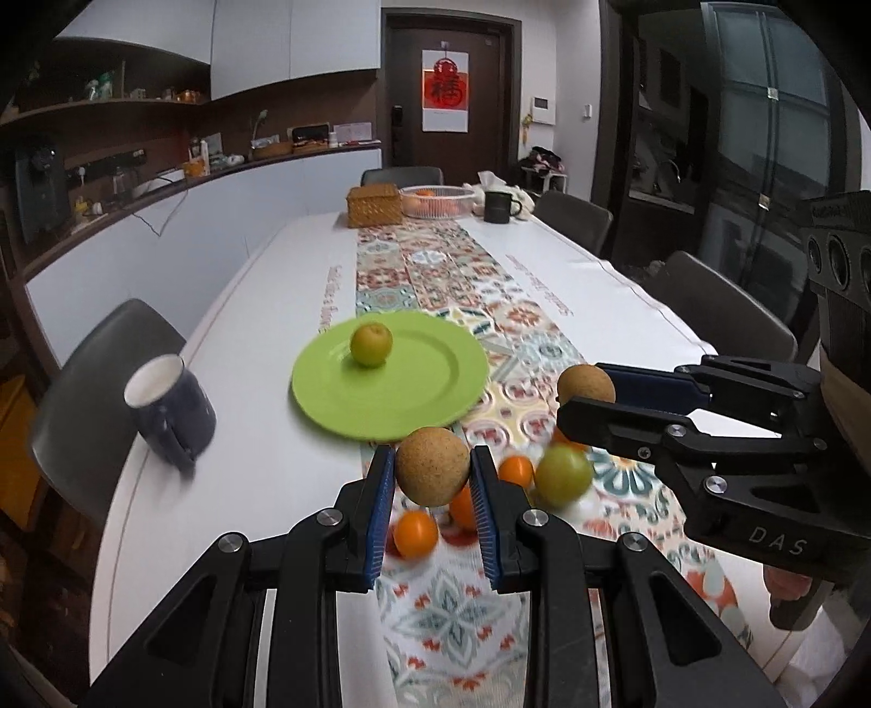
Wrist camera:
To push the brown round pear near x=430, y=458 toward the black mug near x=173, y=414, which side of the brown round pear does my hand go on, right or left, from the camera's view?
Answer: right
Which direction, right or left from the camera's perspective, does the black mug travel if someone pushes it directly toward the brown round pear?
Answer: right
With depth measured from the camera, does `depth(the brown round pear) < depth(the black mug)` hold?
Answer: yes
